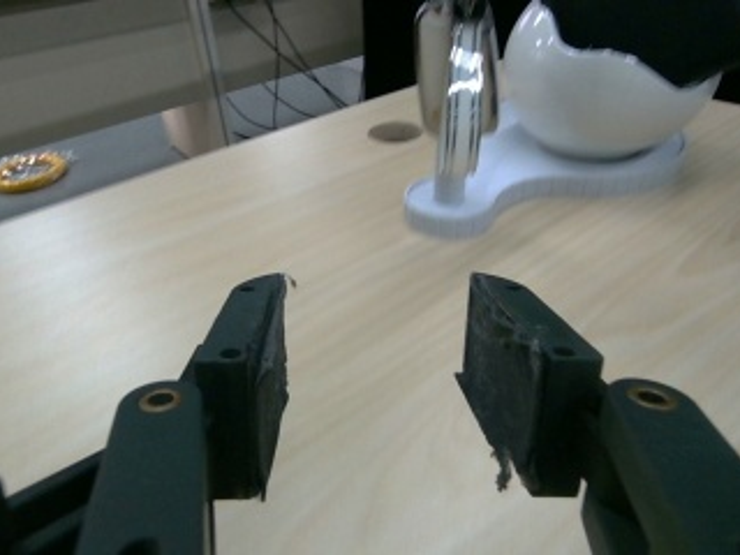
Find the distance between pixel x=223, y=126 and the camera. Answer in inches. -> 60.7
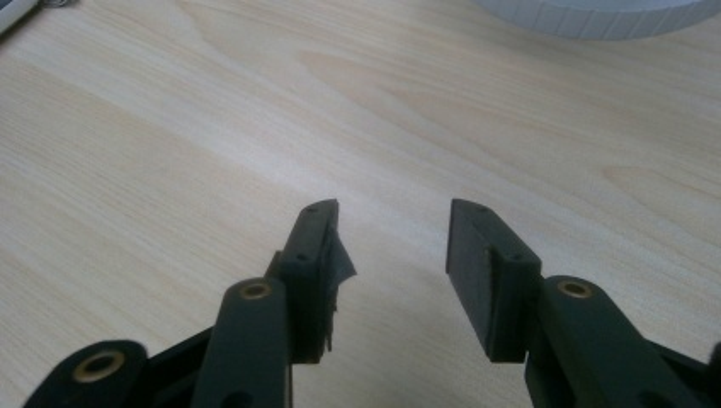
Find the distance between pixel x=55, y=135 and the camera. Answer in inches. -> 7.1
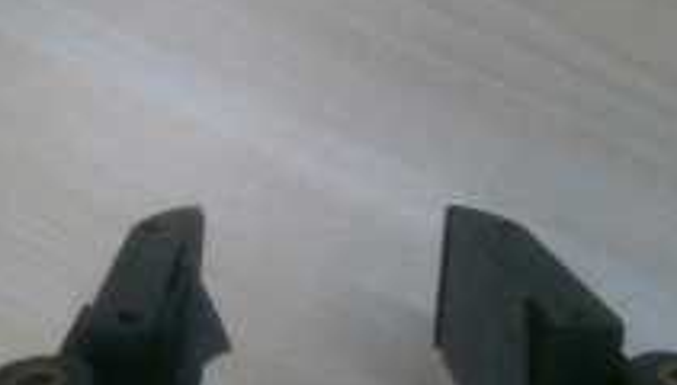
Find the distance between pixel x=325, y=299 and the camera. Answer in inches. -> 5.3
